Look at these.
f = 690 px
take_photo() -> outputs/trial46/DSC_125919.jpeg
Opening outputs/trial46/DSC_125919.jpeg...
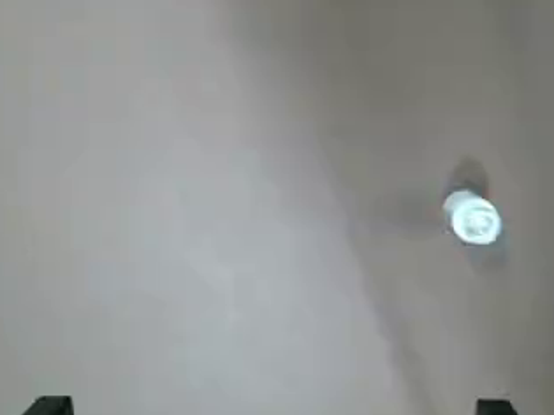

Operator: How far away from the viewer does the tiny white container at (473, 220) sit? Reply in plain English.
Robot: Estimated at 0.485m.
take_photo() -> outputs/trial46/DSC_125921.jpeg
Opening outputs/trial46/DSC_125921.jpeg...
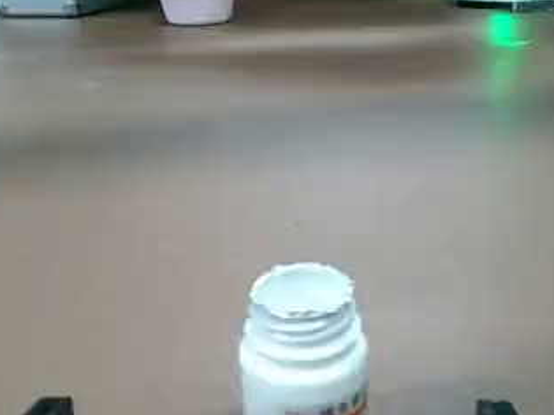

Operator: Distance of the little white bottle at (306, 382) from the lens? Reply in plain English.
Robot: Estimated at 0.166m.
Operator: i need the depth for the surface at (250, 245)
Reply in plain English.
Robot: 0.326m.
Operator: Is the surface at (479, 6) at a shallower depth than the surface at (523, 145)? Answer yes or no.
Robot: No
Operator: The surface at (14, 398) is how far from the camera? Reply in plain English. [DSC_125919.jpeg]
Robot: It's about 0.564m away.
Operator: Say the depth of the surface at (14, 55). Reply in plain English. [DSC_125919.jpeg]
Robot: The camera is 0.511m from the surface at (14, 55).
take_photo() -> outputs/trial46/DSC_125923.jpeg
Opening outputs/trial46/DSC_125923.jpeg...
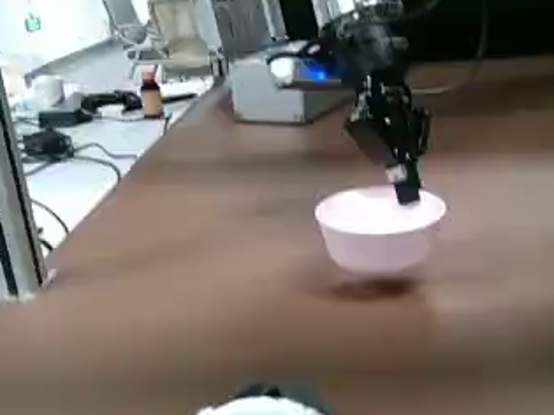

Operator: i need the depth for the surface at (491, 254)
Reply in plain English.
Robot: Depth: 0.693m.
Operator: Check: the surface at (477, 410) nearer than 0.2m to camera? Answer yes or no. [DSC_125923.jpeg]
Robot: No
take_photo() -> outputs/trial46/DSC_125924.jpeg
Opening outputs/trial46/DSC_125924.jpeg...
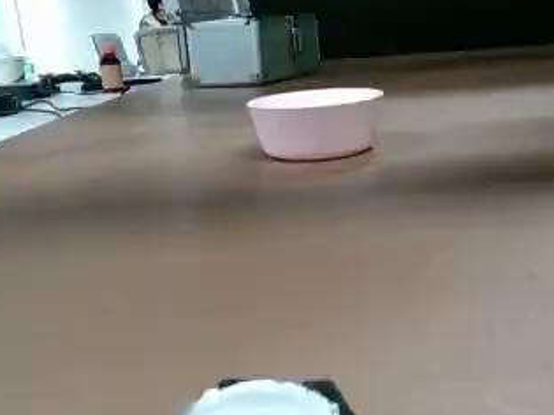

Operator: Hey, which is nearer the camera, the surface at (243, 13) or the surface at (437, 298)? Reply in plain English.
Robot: The surface at (437, 298) sits closer.
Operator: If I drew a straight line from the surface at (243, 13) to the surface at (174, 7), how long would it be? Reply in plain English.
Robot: ~0.224m
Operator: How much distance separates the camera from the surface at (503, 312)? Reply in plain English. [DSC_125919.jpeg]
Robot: Depth: 0.553m.
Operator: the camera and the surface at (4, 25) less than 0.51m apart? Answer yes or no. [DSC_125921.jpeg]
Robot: No
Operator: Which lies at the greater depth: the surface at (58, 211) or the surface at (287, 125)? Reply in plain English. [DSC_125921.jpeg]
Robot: the surface at (287, 125)
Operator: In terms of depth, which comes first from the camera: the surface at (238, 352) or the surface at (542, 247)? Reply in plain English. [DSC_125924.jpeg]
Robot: The surface at (238, 352) sits closer.
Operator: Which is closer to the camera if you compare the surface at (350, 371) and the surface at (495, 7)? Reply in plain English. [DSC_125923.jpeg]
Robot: Pretty sure it's the surface at (350, 371).
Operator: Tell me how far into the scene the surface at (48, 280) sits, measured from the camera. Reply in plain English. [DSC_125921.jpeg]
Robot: Close to 0.305m.
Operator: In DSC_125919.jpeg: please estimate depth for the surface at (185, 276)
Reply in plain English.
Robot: That's 0.545m.
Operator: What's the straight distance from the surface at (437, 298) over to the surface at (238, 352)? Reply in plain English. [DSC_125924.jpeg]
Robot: Best guess: 0.086m.
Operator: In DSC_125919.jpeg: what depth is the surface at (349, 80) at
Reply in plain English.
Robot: 0.516m.
